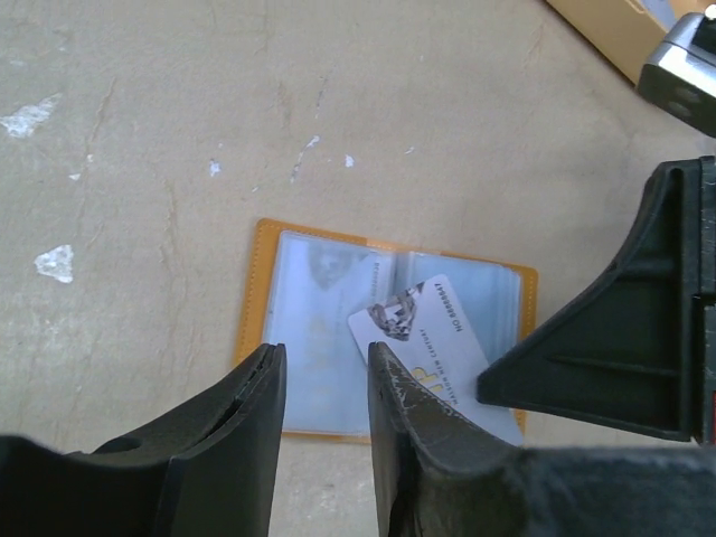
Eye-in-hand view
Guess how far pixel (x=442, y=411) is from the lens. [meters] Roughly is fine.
Measured from the camera, pixel (x=442, y=411) is 0.09 meters away.
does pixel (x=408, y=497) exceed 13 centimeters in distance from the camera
No.
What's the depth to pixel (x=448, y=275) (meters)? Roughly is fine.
The camera is separated from pixel (x=448, y=275) by 0.25 meters.
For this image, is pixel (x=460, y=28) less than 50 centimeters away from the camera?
Yes.
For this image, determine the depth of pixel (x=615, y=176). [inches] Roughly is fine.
In this image, the depth of pixel (x=615, y=176) is roughly 12 inches.
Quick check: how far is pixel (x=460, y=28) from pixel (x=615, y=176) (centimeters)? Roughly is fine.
Going straight from pixel (x=460, y=28) to pixel (x=615, y=176) covers 14 centimeters.
